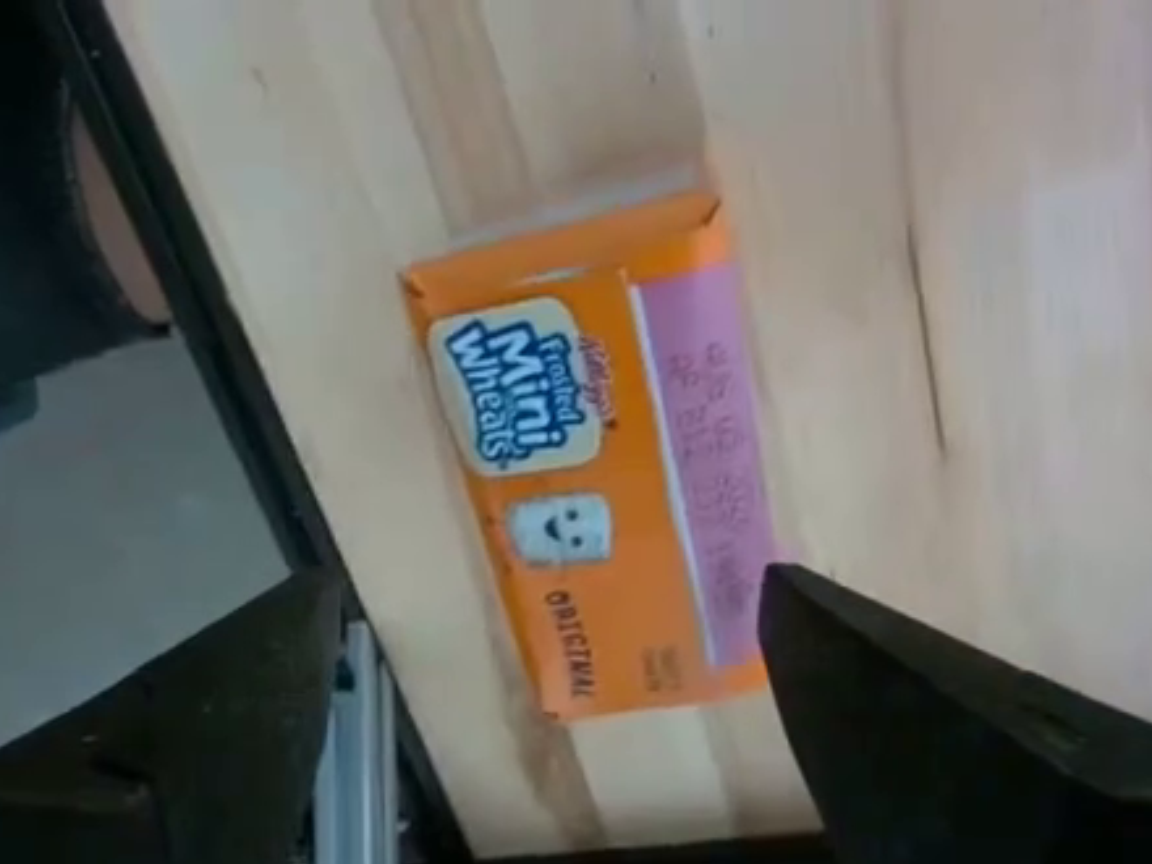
true width of the orange box:
39 millimetres.
the orange box longest dimension:
71 millimetres.
